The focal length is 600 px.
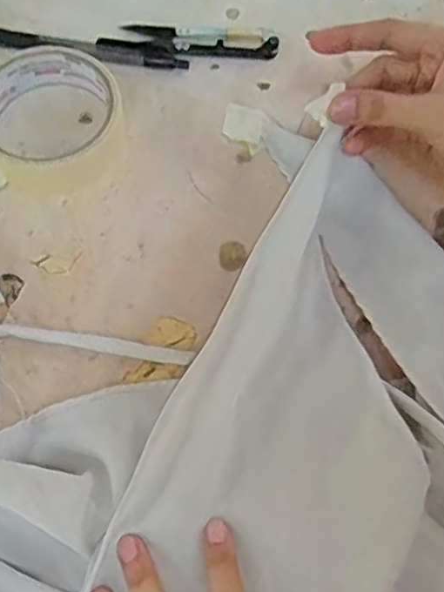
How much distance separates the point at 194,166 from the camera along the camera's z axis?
0.374m

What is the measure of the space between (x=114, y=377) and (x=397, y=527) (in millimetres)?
159

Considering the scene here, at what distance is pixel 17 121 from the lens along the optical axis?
0.378 meters

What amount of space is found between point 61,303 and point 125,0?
0.223m

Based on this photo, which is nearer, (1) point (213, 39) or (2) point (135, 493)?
(2) point (135, 493)

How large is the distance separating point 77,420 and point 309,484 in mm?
121

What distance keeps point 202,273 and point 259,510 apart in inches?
5.29

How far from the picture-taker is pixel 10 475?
0.271 meters

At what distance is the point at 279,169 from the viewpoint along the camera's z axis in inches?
14.55

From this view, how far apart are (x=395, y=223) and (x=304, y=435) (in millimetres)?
135

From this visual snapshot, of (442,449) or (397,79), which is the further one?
(397,79)

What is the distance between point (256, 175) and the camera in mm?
370

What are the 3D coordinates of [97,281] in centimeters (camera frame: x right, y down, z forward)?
(-7.1, -0.8, 34.0)

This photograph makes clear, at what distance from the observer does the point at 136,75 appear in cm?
39.6

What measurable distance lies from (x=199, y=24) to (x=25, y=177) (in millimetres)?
159

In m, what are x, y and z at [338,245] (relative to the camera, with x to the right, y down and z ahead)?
(0.066, -0.028, 0.345)

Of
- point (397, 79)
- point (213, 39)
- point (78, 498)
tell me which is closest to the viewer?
point (78, 498)

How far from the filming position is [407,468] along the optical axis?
0.922 ft

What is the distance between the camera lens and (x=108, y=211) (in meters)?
0.357

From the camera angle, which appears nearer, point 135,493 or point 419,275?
point 135,493

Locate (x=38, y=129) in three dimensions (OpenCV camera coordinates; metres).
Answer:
(-0.114, -0.103, 0.379)

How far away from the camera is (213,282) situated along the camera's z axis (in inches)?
13.43

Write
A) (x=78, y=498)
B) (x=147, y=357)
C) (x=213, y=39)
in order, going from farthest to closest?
(x=213, y=39) > (x=147, y=357) > (x=78, y=498)
